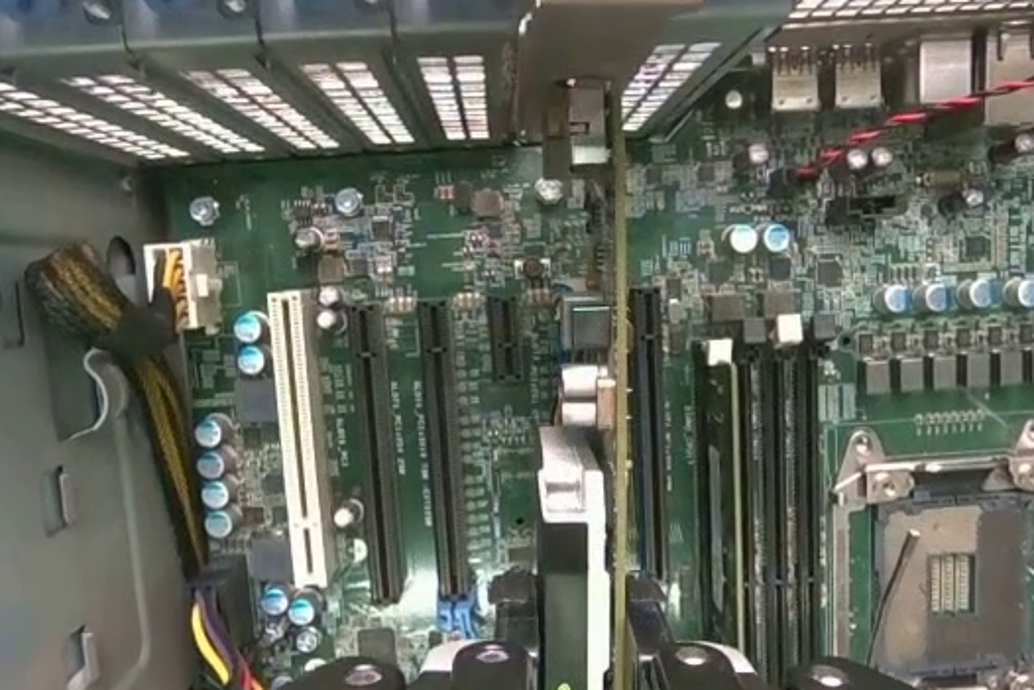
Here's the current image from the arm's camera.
[request] What's the spatial distance between the gpu located at (574, 508) and the bare CPU socket located at (948, 567)? Tell me briefly.
[reply] Roughly 6.9 inches in a straight line.
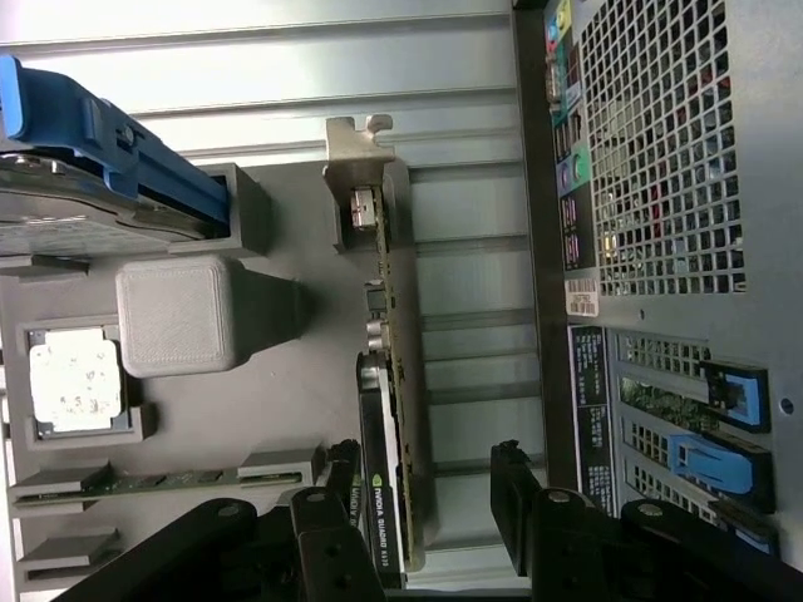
[request] What's the spatial distance between the memory stick located at (164, 479) and the silver end bracket located at (363, 156)? Tell me briefly.
[reply] Roughly 8.0 inches in a straight line.
